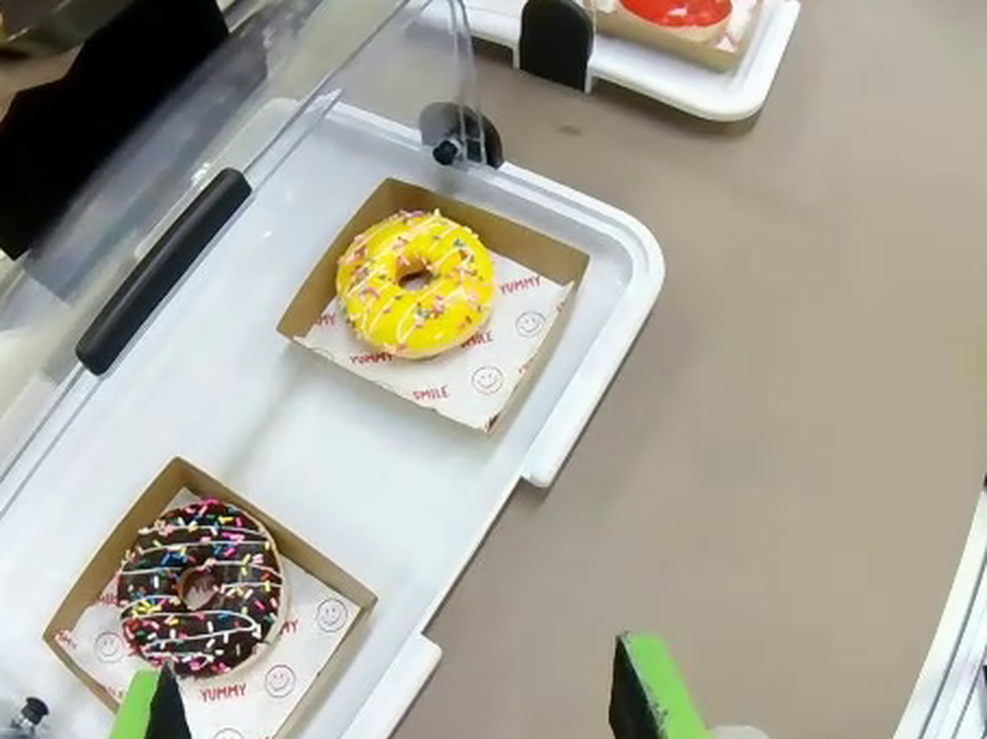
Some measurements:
If the yellow donut at pixel 416,320 marks the destination, how far should the smiley-printed paper liner at pixel 238,711 travel left/right, up/down and forward/back as the camera sees it? [inches] No need to be exact. 4 inches to the right, 8 inches up, 2 inches forward
In the picture, would the sprinkled donut at pixel 198,585 be moved right or left to get to the yellow donut at pixel 416,320? Right
Up or down in the image: which way must the smiley-printed paper liner move to reach the sprinkled donut at pixel 198,585? Up
